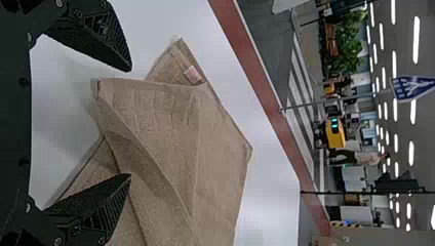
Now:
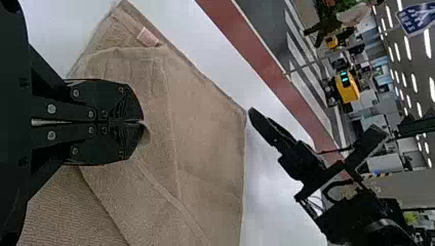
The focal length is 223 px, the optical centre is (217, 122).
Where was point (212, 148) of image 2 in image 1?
[222, 177]
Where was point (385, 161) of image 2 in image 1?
[357, 212]
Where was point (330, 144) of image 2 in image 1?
[310, 185]
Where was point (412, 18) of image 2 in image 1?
[403, 87]
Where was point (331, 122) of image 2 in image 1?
[315, 164]
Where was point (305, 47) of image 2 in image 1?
[304, 88]
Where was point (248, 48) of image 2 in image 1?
[253, 78]
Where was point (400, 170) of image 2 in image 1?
[370, 224]
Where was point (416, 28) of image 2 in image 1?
[405, 96]
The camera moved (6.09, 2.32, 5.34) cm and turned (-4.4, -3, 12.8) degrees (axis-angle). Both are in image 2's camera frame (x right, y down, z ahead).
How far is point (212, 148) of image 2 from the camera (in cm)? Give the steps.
Same point in image 1: (222, 177)
Lens distortion: small
Corrected for the turn = (222, 177) rotated by (4.4, 3, -12.8) degrees = (243, 156)
Shift in x = 243 − 212 = 31 px
Pixels from centre = 243 − 217 = 26 px
Depth = (focal length × move right − pixels from centre × move ahead) ÷ shift = (223 × 6.09 − 26 × 5.34) ÷ 31 = (1358.07 − 138.84) ÷ 31 = 1219.23 ÷ 31 = 39.3 cm
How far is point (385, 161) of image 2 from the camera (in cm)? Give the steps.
Same point in image 1: (357, 212)
Lens distortion: small
Corrected for the turn = (357, 212) rotated by (4.4, 3, -12.8) degrees = (385, 161)
Shift in x = 385 − 385 = 0 px, too small to triangulate
Estimated depth ≈ 582.4 cm
